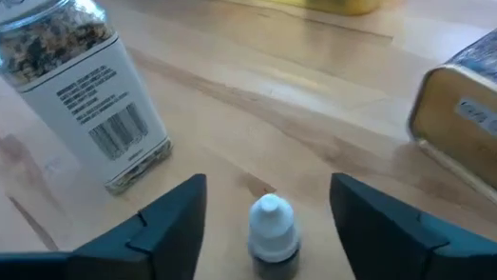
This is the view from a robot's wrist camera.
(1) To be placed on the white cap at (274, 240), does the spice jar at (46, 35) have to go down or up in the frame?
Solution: down
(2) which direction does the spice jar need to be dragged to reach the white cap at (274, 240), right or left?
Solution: right
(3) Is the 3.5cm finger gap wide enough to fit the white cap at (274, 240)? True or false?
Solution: true
